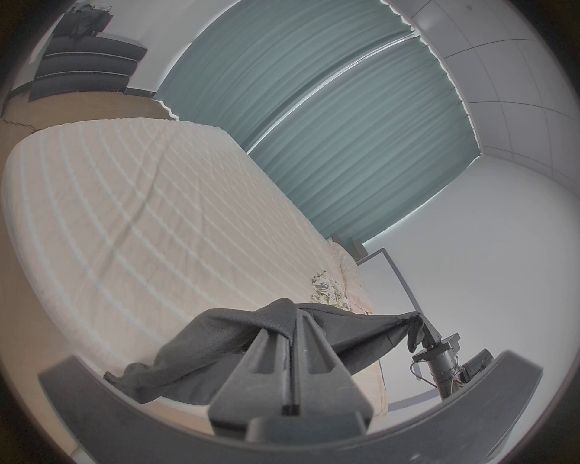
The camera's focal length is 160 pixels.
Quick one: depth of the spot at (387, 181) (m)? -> approximately 1.58 metres
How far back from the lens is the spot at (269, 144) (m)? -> approximately 1.52 metres
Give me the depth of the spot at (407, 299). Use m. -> approximately 1.04 metres
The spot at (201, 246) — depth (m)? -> approximately 0.43 metres
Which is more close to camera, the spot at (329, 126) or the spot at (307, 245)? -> the spot at (307, 245)
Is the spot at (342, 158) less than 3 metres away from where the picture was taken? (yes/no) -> yes
